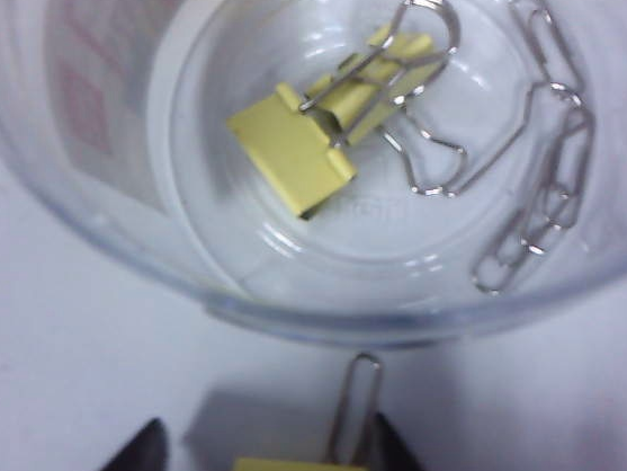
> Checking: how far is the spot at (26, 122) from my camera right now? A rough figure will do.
Somewhere near 13 cm.
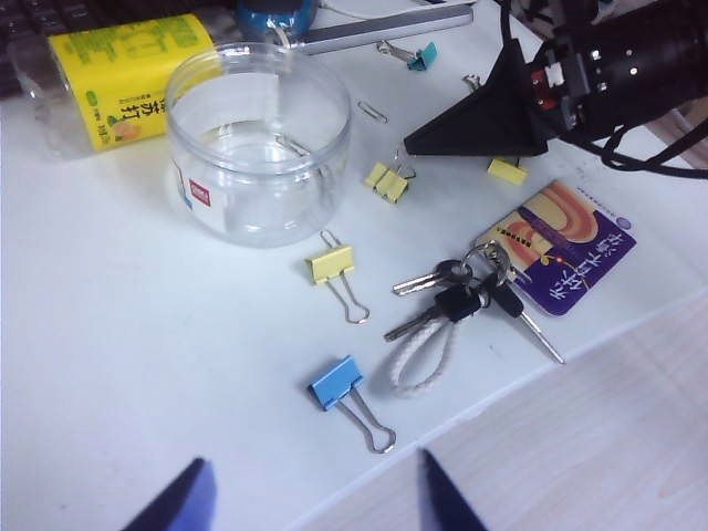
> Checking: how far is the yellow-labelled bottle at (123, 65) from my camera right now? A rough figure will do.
Somewhere near 28 cm.
